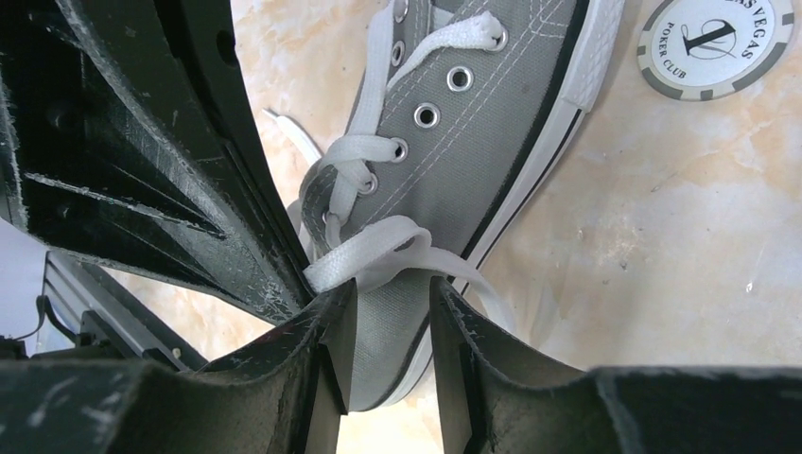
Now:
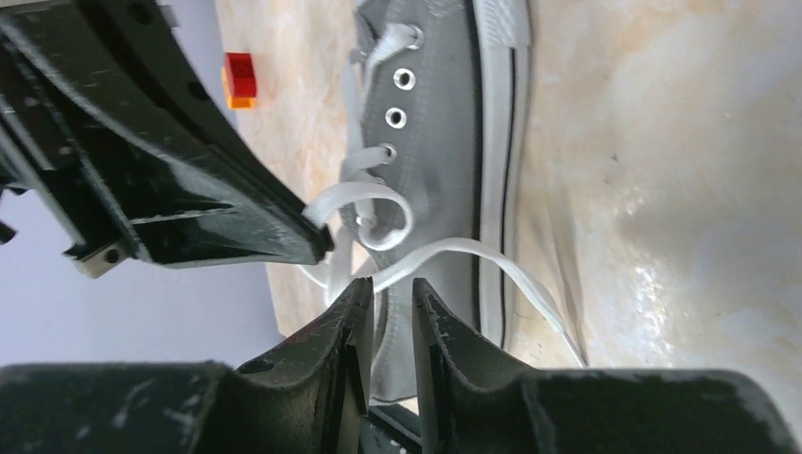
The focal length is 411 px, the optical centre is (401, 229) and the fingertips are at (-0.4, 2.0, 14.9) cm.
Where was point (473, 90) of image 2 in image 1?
[527, 134]
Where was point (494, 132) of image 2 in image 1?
[522, 184]
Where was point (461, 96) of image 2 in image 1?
[513, 135]
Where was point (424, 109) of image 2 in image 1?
[464, 124]
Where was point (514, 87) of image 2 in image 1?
[559, 148]
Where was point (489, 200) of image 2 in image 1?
[481, 244]
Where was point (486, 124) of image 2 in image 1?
[521, 174]
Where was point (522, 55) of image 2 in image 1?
[579, 119]
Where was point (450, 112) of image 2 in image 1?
[494, 145]
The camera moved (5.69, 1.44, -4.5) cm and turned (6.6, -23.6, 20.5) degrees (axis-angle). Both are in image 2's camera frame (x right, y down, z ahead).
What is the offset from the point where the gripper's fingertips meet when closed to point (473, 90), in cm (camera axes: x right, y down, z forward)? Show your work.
In image 1: (527, 134)
Lens distortion: small
Corrected for the turn = (527, 134) rotated by (-6.6, 23.6, -20.5) degrees = (695, 87)
Shift in x = 695 − 473 = 222 px
Pixels from centre = 695 − 401 = 294 px
Depth = (focal length × move right − pixels from centre × move ahead) ÷ shift = (411 × 5.69 − 294 × (-4.5)) ÷ 222 = (2338.59 − (-1323)) ÷ 222 = 3661.59 ÷ 222 = 16.5 cm
Right of the camera = (x − centre x) × depth ÷ focal length = (473 − 401) × 16.5 ÷ 411 = 2.9 cm
Down from the camera = (y − centre y) × depth ÷ focal length = (90 − 229) × 16.5 ÷ 411 = -5.6 cm
Offset = (right, down, depth) − fingertips = (2.9, -5.6, 16.5) − (-0.4, 2.0, 14.9) = (3.3, -7.6, 1.6) cm
Is that point where the fingertips would close? no
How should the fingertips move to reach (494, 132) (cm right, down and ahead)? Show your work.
In image 1: (522, 184)
Lens distortion: small
Corrected for the turn = (522, 184) rotated by (-6.6, 23.6, -20.5) degrees = (715, 143)
Shift in x = 715 − 494 = 221 px
Pixels from centre = 715 − 401 = 314 px
Depth = (focal length × move right − pixels from centre × move ahead) ÷ shift = (411 × 5.69 − 314 × (-4.5)) ÷ 221 = (2338.59 − (-1413)) ÷ 221 = 3751.59 ÷ 221 = 17.0 cm
Right of the camera = (x − centre x) × depth ÷ focal length = (494 − 401) × 17.0 ÷ 411 = 3.8 cm
Down from the camera = (y − centre y) × depth ÷ focal length = (132 − 229) × 17.0 ÷ 411 = -4.0 cm
Offset = (right, down, depth) − fingertips = (3.8, -4.0, 17.0) − (-0.4, 2.0, 14.9) = (4.2, -6.0, 2.1) cm
Is that point where the fingertips would close? no
